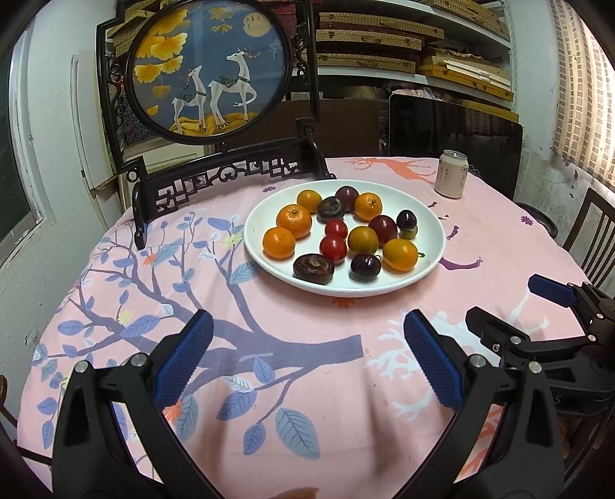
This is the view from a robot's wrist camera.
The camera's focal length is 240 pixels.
If I'm looking through this camera, how far away is the spot at pixel (x=235, y=156), in centimeters? Number only.
Answer: 40.6
ok so the spot at pixel (x=279, y=78) and the spot at pixel (x=336, y=137), which one is further away from the camera in this shot
Answer: spot at pixel (x=336, y=137)
how far behind the spot at pixel (x=223, y=337), depth-wise, is the spot at pixel (x=488, y=278), in centimeters? Number only.
Answer: 3.9
Would you say the spot at pixel (x=134, y=106) or the spot at pixel (x=423, y=122) is farther from the camera?
Answer: spot at pixel (x=423, y=122)
how far away is the spot at pixel (x=423, y=122) from the spot at pixel (x=336, y=137)
(Unit: centimeters) Number only.
Answer: 45.3
